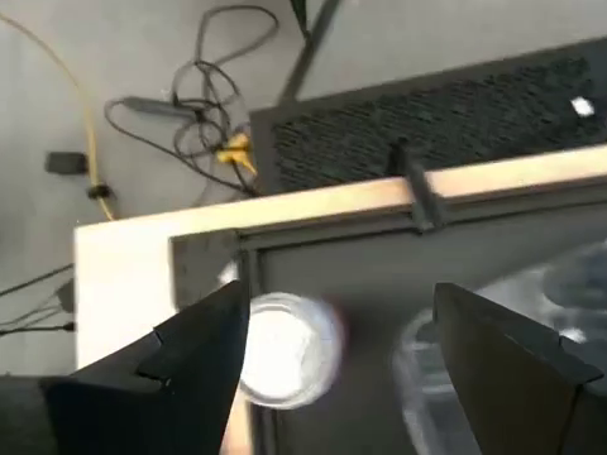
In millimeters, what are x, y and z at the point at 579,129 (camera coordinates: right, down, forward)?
(390, -138, 573)

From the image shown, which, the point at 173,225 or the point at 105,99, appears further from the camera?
the point at 105,99

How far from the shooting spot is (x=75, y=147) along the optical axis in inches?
54.17

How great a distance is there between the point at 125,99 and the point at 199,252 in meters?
1.222

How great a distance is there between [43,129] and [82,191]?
0.948ft

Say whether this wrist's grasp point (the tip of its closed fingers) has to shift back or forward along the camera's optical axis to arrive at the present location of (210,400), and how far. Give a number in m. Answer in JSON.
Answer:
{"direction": "back", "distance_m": 0.033}

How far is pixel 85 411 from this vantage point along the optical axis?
0.133 feet

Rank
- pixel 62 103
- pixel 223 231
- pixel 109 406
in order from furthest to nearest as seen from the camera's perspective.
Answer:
pixel 62 103
pixel 223 231
pixel 109 406

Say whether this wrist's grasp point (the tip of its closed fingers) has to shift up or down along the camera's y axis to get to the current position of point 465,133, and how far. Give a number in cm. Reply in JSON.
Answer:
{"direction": "up", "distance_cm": 15.8}

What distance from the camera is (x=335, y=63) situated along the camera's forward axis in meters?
1.244

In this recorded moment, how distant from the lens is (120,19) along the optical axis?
55.97 inches

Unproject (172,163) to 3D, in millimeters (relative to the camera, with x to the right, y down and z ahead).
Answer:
(-414, -202, 1298)

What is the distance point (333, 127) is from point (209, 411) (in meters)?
0.593

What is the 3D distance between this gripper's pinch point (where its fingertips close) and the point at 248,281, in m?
0.240

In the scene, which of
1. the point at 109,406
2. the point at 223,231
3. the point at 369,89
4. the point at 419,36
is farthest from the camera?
the point at 419,36

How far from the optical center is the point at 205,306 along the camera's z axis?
87 mm

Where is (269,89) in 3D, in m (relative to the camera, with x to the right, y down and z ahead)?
(-0.102, -0.421, 1.249)

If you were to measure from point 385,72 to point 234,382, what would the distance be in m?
1.259

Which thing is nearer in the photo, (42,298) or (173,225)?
(173,225)

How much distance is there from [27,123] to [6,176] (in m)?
0.198

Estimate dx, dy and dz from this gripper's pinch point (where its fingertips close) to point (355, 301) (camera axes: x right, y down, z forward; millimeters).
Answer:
(33, 41, 230)

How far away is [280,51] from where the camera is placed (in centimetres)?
126.5

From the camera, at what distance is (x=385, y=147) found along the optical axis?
61.5 cm

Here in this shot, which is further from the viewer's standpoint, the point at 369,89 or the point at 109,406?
the point at 369,89

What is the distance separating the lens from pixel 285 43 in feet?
4.151

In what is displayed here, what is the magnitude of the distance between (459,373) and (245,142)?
117.7 cm

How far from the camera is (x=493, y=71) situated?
23.87 inches
